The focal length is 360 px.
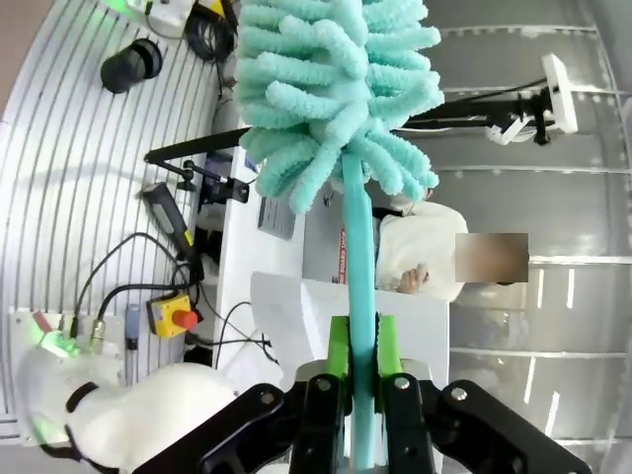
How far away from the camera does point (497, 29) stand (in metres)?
2.39

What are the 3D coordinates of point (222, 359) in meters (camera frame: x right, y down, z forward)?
(-0.204, 0.254, 0.727)

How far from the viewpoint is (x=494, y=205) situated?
2.29m

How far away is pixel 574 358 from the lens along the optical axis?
1867 millimetres

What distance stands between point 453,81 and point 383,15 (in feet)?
9.54

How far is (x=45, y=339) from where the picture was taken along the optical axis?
45.1 centimetres

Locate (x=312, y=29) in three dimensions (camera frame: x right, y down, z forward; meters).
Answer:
(-0.002, -0.079, 0.116)

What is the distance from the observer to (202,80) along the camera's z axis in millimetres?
800

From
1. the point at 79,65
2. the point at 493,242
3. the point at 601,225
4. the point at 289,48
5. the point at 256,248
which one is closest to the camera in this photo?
the point at 289,48

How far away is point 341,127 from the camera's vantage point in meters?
0.12

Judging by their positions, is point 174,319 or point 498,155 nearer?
point 174,319

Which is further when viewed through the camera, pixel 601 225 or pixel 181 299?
pixel 601 225

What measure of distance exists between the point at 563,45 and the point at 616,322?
2.13 metres

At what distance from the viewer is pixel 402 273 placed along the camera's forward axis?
1593mm

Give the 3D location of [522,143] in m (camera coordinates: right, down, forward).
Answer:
(1.493, -0.715, 2.238)

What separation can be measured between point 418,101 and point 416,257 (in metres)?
1.53

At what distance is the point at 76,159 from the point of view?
0.52 m

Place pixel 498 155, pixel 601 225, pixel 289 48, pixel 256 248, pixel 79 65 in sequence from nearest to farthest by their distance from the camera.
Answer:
pixel 289 48
pixel 79 65
pixel 256 248
pixel 601 225
pixel 498 155

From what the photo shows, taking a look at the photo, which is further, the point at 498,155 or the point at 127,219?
the point at 498,155

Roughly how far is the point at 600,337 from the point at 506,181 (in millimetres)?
1292

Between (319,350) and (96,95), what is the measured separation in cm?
63.3

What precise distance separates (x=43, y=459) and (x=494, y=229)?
257.6 centimetres

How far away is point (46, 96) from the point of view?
45.2cm
